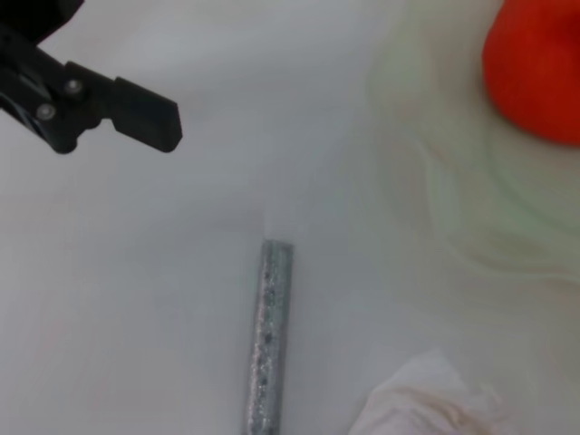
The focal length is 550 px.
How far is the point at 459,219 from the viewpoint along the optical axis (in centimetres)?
24.4

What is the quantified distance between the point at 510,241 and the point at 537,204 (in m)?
0.023

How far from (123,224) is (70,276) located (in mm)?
31

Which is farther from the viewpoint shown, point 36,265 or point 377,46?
point 377,46

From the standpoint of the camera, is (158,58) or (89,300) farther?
(158,58)

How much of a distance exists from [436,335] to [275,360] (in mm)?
66

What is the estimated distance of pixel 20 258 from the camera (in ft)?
0.767

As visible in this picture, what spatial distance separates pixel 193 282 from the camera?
0.754ft

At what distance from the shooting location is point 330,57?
0.283m

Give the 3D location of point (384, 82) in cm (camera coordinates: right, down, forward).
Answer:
(4.4, -6.8, 27.6)

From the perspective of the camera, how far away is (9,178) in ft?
0.820

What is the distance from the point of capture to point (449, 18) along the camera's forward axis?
11.40 inches

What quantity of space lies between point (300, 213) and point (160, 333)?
78 mm

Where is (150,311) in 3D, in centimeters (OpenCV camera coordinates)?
(-5.9, 3.8, 22.5)

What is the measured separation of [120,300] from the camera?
0.227 m

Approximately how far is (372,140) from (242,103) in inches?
2.60

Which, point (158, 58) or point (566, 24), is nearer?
point (566, 24)

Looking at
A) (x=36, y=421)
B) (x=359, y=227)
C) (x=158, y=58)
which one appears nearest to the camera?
(x=36, y=421)

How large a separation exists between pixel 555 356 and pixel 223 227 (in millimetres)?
146

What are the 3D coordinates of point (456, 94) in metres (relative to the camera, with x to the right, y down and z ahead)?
(0.078, -0.061, 0.272)

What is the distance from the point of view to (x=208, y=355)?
8.57 inches

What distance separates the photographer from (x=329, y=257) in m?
0.236

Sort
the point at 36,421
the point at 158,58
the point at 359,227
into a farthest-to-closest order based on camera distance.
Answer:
1. the point at 158,58
2. the point at 359,227
3. the point at 36,421
